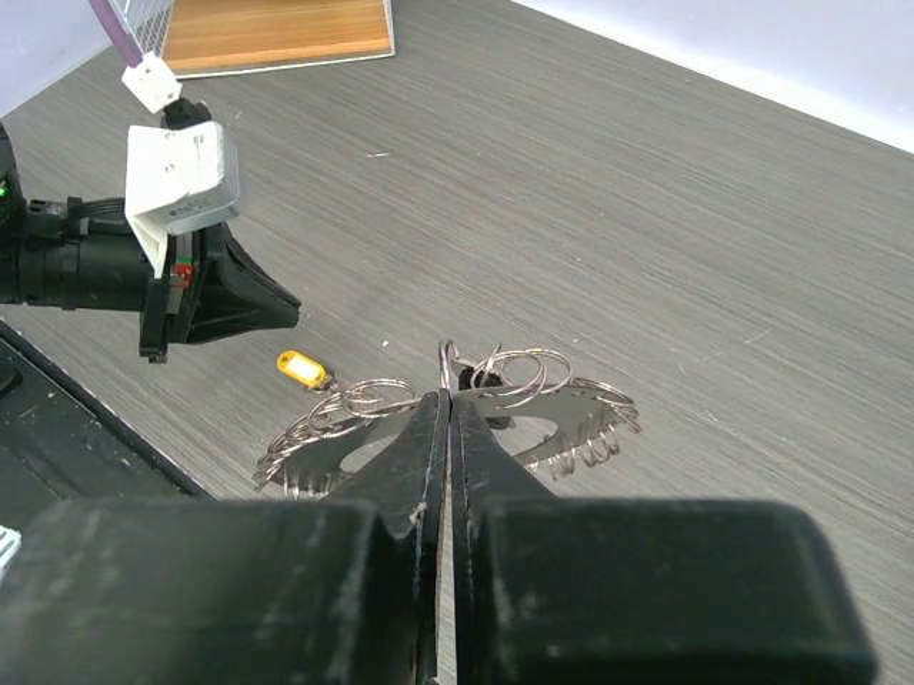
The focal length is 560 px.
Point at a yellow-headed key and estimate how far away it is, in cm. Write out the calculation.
Position in the image: (299, 367)
Endpoints: (279, 354), (333, 386)
Apparent span = √((333 − 279)² + (386 − 354)²) = 63 px
True span ≈ 5.6 cm
Distance from the camera = focal length × true span ÷ apparent span = 560 × 5.6 ÷ 63 = 49.8 cm
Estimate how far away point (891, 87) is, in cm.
60.4
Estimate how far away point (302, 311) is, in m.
0.53
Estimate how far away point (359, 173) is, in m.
0.61
